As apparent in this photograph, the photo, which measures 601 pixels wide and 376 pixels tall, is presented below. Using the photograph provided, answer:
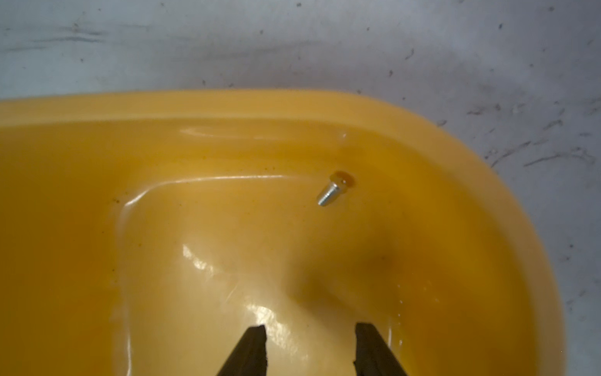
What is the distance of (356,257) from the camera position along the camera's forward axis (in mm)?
116

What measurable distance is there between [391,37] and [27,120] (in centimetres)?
12.1

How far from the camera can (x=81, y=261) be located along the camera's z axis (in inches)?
4.60

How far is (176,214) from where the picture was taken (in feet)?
0.41

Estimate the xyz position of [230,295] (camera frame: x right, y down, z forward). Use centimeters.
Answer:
(-3.3, 4.8, 12.5)

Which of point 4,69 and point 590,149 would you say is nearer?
point 590,149

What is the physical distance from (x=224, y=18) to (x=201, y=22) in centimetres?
1.1

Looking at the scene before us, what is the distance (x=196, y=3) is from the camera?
0.12 meters

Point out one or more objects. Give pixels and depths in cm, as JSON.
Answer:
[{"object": "screws", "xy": [332, 192], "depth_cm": 11.5}]

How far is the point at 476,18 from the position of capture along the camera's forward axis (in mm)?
106

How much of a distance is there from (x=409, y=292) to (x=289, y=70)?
105 millimetres

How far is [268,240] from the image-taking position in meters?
0.12

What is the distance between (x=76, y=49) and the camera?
0.426 feet

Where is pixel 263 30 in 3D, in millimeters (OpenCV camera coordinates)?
(-16, -65, 117)

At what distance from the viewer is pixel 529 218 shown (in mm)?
108

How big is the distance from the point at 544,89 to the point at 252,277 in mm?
146
